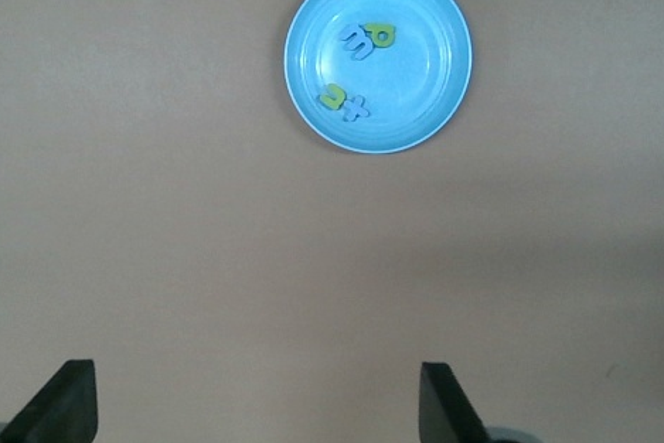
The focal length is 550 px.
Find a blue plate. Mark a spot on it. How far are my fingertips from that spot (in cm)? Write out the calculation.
Where the fingertips would meet: pixel (257, 393), depth ≈ 16.4 cm
Blue plate: pixel (377, 48), depth ≈ 60.0 cm
Ahead = object depth − fingertip depth = 60.0 − 16.4 = 43.6 cm
Right of the fingertips ≈ 10.4 cm
Down from the fingertips ≈ -21.2 cm
Total distance = √(ahead² + right² + down²) = √(43.6² + 10.4² + (-21.2)²) = 49.6 cm
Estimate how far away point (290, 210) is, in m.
0.637
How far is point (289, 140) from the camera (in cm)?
62.6
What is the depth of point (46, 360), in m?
0.678
